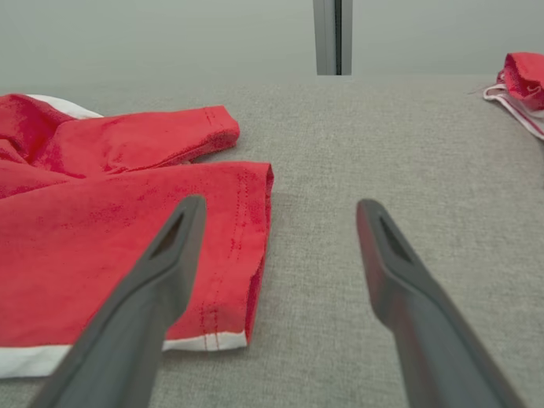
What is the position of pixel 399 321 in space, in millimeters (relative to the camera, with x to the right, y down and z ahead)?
(25, 23, 77)

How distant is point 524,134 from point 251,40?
0.550 metres

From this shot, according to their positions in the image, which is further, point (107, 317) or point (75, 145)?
point (75, 145)

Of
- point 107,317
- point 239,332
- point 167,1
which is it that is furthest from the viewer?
point 167,1

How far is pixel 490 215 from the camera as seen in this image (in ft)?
0.699

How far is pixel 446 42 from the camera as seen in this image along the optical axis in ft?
2.051

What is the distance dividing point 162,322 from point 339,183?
0.185 m

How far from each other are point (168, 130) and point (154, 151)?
31 mm

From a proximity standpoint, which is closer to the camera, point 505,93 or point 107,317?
point 107,317

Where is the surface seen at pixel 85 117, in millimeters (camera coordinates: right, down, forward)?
(-155, -73, 320)

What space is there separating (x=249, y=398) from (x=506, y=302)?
12.2 centimetres

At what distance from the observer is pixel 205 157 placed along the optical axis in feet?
0.930

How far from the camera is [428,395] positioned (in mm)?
63

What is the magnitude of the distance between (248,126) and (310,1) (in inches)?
16.84

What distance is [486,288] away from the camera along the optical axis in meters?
0.180

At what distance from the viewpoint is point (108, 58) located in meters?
0.809

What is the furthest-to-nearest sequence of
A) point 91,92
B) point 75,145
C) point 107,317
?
point 91,92 > point 75,145 > point 107,317

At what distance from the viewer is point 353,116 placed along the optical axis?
1.041ft

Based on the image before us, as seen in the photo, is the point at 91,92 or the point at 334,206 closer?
the point at 334,206

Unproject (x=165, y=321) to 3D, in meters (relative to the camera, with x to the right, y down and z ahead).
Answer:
(-0.022, 0.024, 0.080)

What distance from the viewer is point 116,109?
381mm

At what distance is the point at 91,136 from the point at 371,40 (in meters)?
0.527

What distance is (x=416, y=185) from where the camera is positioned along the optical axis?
23.9cm
